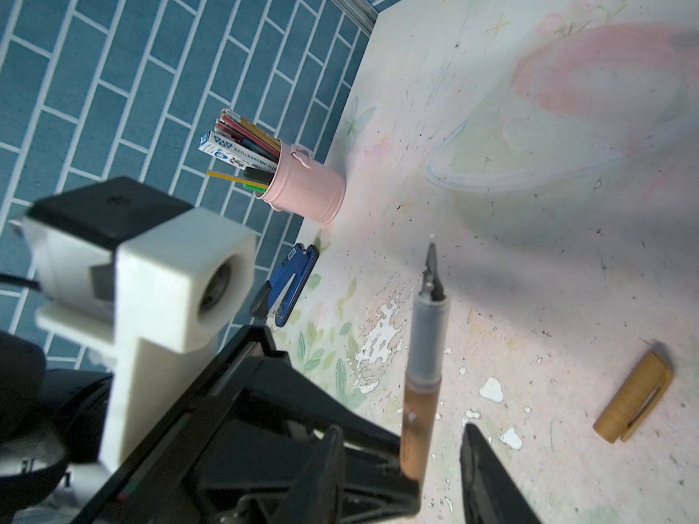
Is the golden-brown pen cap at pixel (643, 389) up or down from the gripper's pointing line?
For pointing at the golden-brown pen cap at pixel (643, 389), the required vertical shift in the gripper's own frame is down.

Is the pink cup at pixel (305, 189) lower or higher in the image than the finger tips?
The pink cup at pixel (305, 189) is higher in the image.

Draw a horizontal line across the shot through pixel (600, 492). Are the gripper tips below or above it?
The gripper tips appear above pixel (600, 492) in the shot.

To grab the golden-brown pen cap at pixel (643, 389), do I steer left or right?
In this image, the golden-brown pen cap at pixel (643, 389) sits on the gripper's right.

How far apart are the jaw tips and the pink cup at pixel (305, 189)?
Measured at the fingertips, my distance to the pink cup at pixel (305, 189) is 43.3 centimeters.

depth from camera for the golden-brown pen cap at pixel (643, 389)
From the lens, the golden-brown pen cap at pixel (643, 389) is about 18.4 centimeters away.

